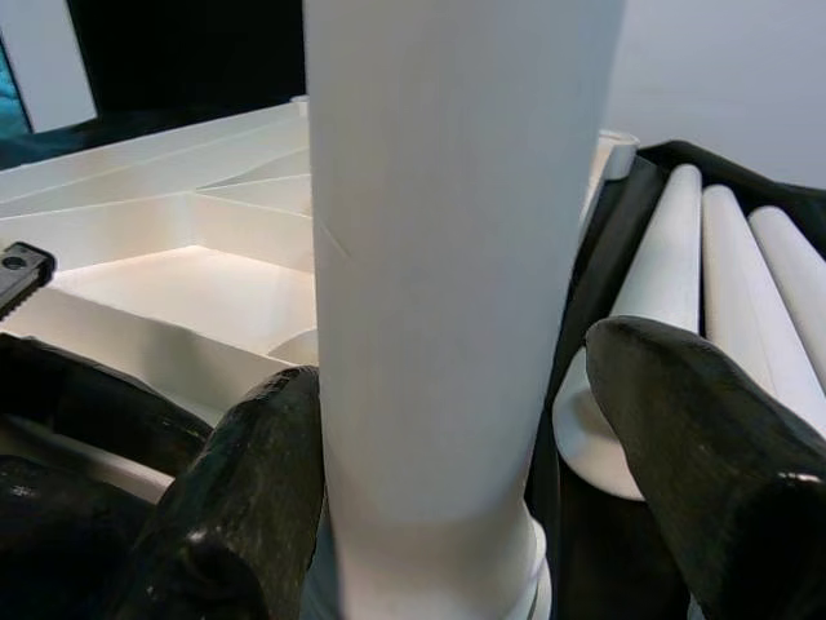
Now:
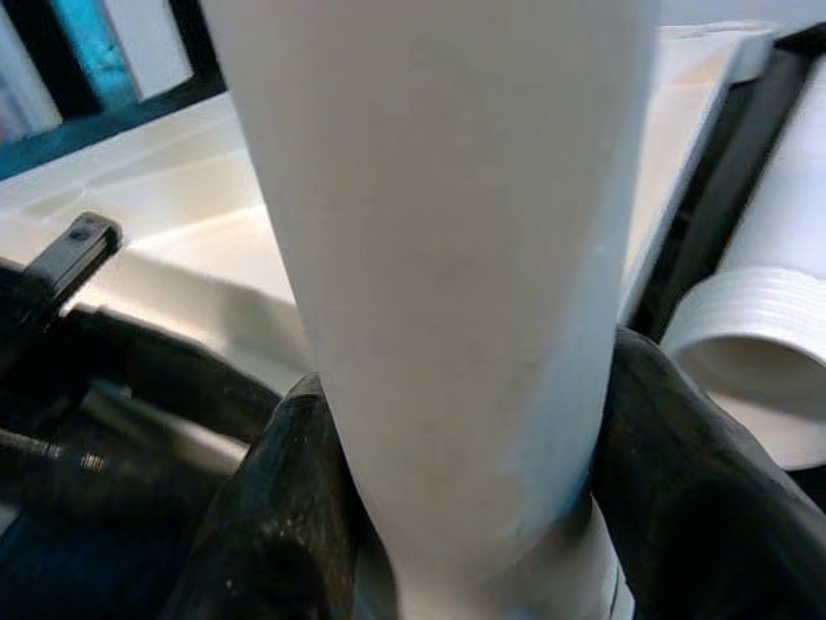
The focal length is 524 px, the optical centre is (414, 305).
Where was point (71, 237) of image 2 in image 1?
[3, 264]
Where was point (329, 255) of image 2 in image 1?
[338, 287]
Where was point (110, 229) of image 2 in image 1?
[45, 260]
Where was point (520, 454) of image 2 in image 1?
[473, 450]
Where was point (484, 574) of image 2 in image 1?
[435, 559]
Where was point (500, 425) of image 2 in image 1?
[460, 426]
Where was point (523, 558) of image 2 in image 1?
[467, 544]
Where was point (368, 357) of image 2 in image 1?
[362, 369]
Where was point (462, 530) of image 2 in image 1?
[422, 518]
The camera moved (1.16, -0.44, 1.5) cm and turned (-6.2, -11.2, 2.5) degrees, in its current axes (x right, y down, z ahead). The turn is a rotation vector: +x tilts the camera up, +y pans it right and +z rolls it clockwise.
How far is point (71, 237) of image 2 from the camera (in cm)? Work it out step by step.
Same point in image 1: (3, 264)
Lens distortion: small
Corrected for the turn = (3, 264) rotated by (6.2, 11.2, -2.5) degrees = (142, 229)
Shift in x = 142 - 71 = 71 px
Pixels from centre = 142 - 414 = -272 px
Depth = (focal length * move right - pixels from centre * move ahead) / shift = (524 * 1.16 - (-272) * 1.5) / 71 = (607.84 - (-408)) / 71 = 1015.84 / 71 = 14.3 cm
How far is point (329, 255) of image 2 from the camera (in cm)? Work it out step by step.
Same point in image 1: (338, 287)
Lens distortion: small
Corrected for the turn = (338, 287) rotated by (6.2, 11.2, -2.5) degrees = (439, 231)
Shift in x = 439 - 329 = 110 px
Pixels from centre = 439 - 414 = 25 px
Depth = (focal length * move right - pixels from centre * move ahead) / shift = (524 * 1.16 - 25 * 1.5) / 110 = (607.84 - 37.5) / 110 = 570.34 / 110 = 5.2 cm
